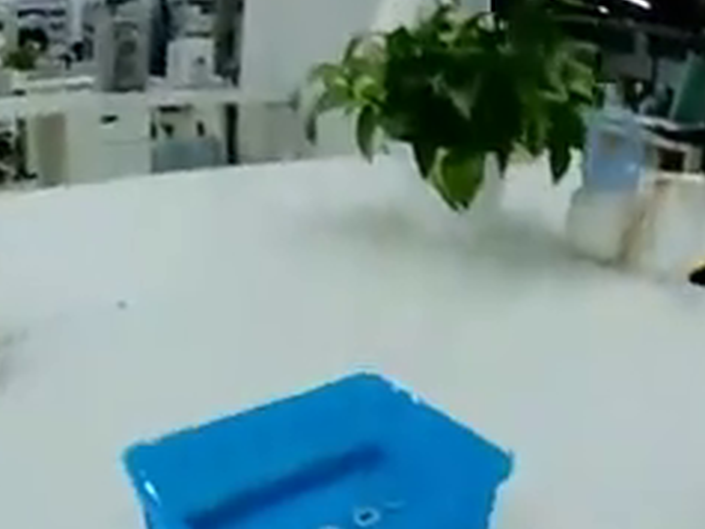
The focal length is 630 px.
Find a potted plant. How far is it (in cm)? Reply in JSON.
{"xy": [480, 93], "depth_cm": 71.0}
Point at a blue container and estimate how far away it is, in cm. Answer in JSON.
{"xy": [301, 506], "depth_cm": 33.1}
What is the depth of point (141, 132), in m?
2.46
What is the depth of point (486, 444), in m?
0.32
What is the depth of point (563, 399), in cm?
47.2
